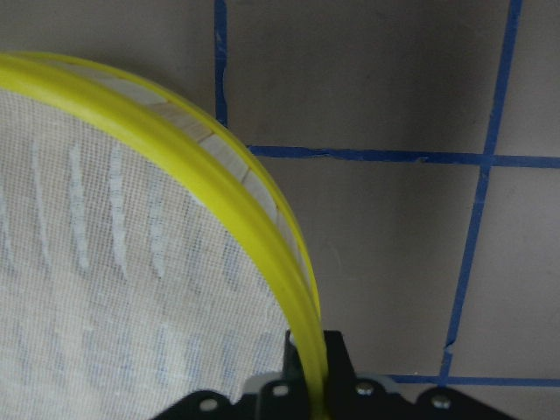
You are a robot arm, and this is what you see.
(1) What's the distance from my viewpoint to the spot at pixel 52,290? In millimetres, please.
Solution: Roughly 175 mm.
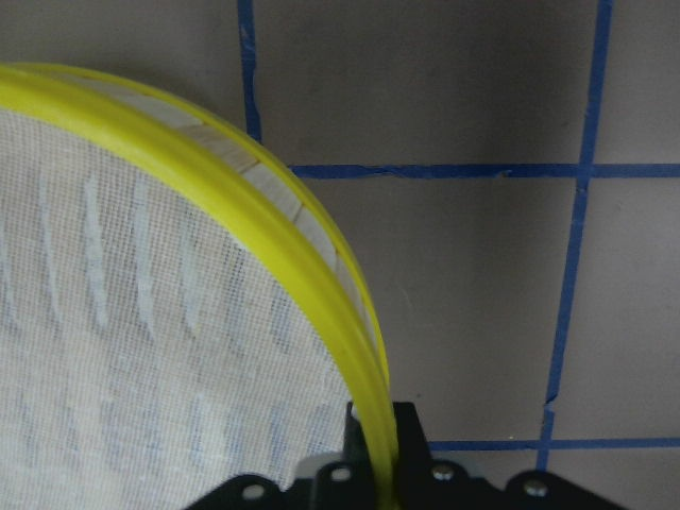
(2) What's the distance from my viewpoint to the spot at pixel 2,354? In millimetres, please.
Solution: Roughly 165 mm.
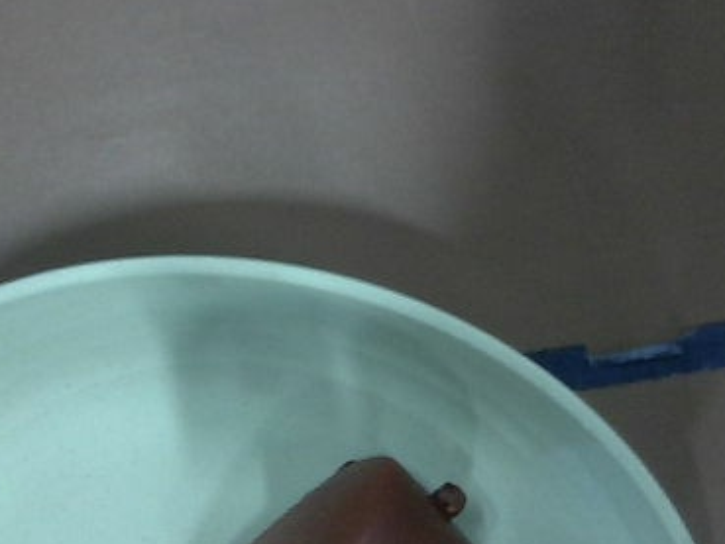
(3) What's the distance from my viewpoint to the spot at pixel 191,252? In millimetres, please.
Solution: Roughly 180 mm.
